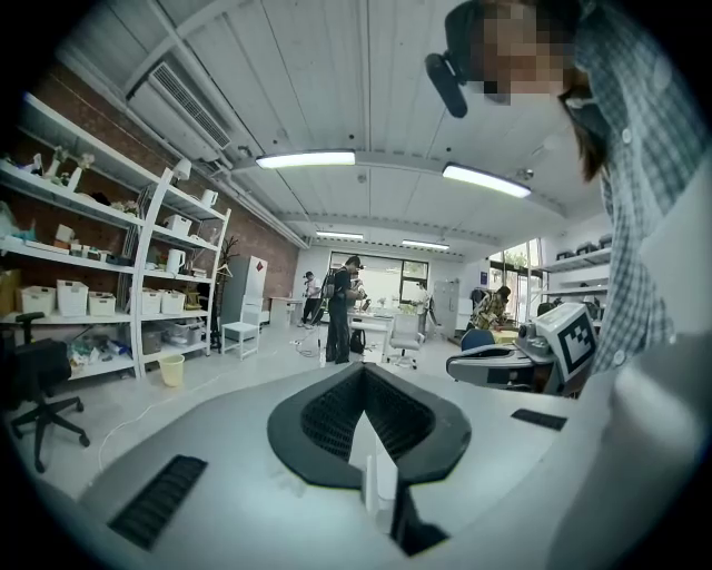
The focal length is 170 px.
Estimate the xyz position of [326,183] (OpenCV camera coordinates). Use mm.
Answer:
(-576, -1718, 2616)

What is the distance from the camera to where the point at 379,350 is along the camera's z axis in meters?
3.430

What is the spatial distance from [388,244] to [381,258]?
0.524 m

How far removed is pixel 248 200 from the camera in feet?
8.457

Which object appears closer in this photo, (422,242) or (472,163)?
(472,163)

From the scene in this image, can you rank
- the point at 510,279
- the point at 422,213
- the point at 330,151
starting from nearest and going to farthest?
the point at 330,151, the point at 422,213, the point at 510,279

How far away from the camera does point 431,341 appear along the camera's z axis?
15.142 ft

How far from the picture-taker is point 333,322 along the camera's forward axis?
8.328 feet

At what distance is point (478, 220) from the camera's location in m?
2.999

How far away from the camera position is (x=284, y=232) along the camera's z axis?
420.8cm

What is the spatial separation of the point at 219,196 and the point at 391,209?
10.576ft

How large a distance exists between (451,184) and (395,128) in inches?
49.90

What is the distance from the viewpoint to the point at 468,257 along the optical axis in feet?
16.345

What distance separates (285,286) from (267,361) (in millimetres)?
3372

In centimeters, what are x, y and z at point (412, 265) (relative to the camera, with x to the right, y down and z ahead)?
(165.4, -54.8, 517.5)

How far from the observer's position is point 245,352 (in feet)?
7.059

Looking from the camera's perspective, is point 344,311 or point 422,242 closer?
point 344,311
